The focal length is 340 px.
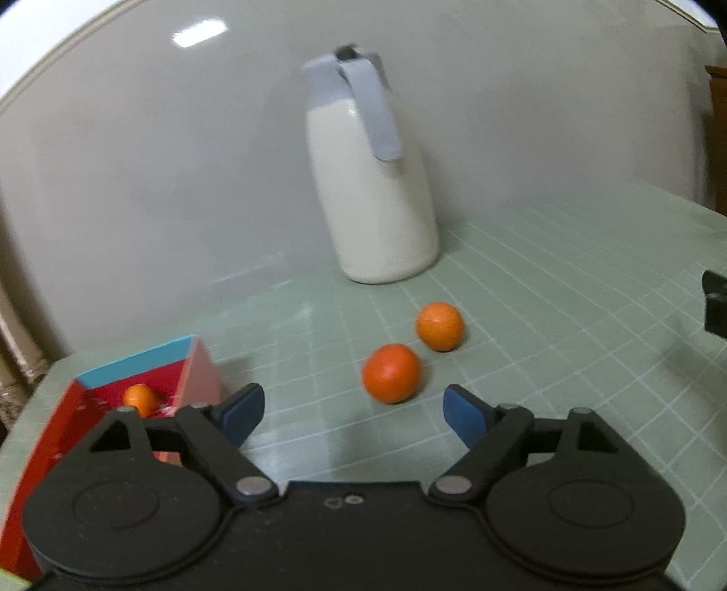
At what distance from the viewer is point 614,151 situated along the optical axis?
1.600ft

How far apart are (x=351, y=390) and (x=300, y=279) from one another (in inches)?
9.73

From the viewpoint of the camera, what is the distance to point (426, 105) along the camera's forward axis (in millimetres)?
427

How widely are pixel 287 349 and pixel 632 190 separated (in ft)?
2.237

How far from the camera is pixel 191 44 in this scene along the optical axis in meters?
0.333

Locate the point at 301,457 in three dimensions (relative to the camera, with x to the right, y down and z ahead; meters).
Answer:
(-0.036, 0.098, 0.203)

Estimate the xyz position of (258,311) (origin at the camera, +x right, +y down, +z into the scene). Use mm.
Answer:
(-123, 6, 411)

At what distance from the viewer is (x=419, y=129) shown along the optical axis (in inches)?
17.41

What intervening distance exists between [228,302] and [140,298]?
0.582ft

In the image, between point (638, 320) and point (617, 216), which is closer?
point (638, 320)

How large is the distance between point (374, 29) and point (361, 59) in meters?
0.200

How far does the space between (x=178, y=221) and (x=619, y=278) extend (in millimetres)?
569

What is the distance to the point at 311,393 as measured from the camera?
0.842 ft

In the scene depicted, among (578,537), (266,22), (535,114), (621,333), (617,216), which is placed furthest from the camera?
(535,114)

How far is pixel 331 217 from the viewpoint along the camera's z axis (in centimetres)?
36.5

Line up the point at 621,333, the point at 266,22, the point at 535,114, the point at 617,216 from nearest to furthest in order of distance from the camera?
the point at 621,333
the point at 266,22
the point at 617,216
the point at 535,114

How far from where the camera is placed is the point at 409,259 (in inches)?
14.41

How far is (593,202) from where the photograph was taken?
45.0 centimetres

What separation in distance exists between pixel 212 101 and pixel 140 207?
19.3cm

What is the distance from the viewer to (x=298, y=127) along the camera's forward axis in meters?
0.419

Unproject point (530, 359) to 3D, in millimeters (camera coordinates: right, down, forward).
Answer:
(127, 39, 222)

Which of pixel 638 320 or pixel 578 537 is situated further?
pixel 638 320
